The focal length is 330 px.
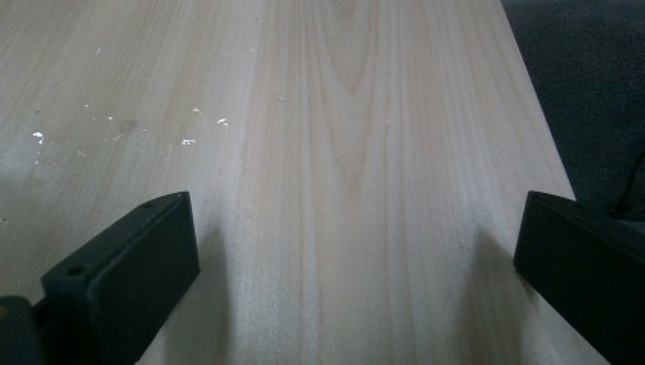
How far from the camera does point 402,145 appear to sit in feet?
0.380

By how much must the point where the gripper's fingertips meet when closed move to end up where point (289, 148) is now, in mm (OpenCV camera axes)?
(-21, -19, 1)

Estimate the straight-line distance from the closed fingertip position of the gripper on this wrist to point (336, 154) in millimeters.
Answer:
18

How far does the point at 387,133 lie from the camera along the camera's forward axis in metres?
0.118

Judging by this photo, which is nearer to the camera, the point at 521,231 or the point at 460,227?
the point at 521,231

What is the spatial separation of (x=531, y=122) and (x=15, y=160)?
0.182m

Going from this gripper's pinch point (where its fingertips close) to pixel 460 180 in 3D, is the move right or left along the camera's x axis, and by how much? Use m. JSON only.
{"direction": "right", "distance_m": 0.036}

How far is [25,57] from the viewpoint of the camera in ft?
0.433

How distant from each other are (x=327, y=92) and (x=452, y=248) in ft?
0.234

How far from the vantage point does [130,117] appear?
119mm

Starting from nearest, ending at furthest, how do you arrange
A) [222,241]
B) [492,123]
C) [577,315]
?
[577,315], [222,241], [492,123]

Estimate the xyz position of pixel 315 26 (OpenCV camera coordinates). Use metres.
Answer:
(-0.003, -0.068, 0.143)

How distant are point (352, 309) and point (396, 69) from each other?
93 millimetres

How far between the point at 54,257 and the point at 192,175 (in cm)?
4.5

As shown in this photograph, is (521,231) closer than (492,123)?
Yes

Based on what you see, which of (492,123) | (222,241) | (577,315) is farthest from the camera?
(492,123)

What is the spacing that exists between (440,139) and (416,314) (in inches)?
2.37

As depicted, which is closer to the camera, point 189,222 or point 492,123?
point 189,222

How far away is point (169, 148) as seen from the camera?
0.113 metres

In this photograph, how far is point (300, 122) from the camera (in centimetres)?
12.0

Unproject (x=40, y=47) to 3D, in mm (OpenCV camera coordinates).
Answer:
(-116, -55, 135)

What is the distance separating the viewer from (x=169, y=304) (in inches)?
2.75

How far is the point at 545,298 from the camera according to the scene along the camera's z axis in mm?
85

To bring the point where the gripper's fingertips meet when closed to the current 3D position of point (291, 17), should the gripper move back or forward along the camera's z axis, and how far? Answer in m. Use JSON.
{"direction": "forward", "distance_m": 0.032}

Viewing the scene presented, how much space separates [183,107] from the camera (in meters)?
0.122

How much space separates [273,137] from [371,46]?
0.060 metres

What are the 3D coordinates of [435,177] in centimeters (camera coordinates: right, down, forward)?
(3.8, -0.2, 11.0)
